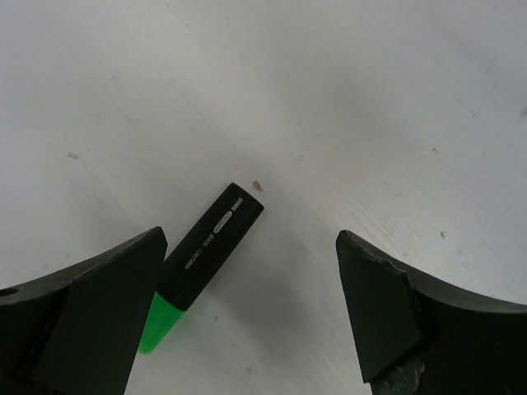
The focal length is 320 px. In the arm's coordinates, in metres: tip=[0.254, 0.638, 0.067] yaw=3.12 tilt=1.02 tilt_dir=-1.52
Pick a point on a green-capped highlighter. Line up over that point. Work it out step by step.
Green-capped highlighter: at (207, 251)
Spot straight below the gripper: (260, 239)
Gap right in the image ≈ -0.027 m
Gap up in the image ≈ -0.007 m
Image right, in the arm's axes = (cos(yaw), sin(yaw)) = (cos(3.12), sin(3.12)) = (-1.000, 0.022)
Image up, in the arm's axes = (-sin(yaw), cos(yaw)) = (-0.022, -1.000)
Move = gap right × image right + gap up × image up = -0.027 × (-1.000, 0.022) + (-0.007) × (-0.022, -1.000) = (0.027, 0.006) m
New position = tip + move = (0.254, 0.638) + (0.027, 0.006) = (0.281, 0.644) m
Length of the move = √(0.027² + 0.006²) = 0.028 m
Already lined up (within 0.02 m)? 0.028 ≥ 0.02, so no
